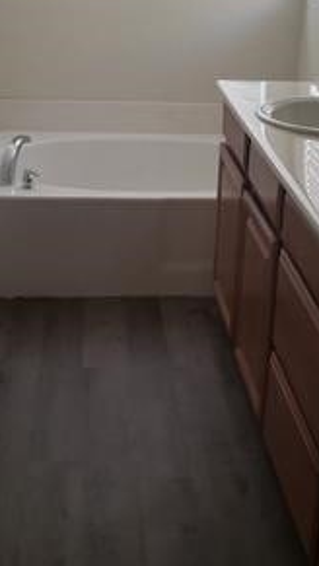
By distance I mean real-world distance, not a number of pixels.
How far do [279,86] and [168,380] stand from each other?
39.8 inches

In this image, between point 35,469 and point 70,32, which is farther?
point 70,32

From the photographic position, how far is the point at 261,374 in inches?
88.1

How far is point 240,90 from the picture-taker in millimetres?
2696

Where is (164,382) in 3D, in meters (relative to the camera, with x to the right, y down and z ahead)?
(0.02, 0.31, 2.67)

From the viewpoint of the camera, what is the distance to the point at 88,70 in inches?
150

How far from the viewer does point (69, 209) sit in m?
3.08

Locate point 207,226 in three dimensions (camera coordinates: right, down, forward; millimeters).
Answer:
(177, -208, 3159)

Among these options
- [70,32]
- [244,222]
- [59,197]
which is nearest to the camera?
[244,222]

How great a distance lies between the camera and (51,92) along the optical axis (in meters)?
3.84

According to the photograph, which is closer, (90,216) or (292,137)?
(292,137)

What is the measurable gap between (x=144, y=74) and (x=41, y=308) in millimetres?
1304

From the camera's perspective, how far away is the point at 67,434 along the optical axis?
7.83 feet

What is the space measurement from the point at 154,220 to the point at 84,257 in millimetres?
294

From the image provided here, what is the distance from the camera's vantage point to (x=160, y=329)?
119 inches

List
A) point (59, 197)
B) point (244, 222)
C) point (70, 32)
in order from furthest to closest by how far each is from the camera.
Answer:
point (70, 32), point (59, 197), point (244, 222)

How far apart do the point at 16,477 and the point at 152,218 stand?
4.04 ft

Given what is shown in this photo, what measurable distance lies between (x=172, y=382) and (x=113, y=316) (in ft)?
1.69

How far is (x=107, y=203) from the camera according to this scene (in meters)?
3.08

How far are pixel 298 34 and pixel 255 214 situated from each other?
183 cm

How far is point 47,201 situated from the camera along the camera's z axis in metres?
3.06

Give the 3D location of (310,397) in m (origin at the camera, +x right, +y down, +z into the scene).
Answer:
(0.31, 0.24, 1.75)
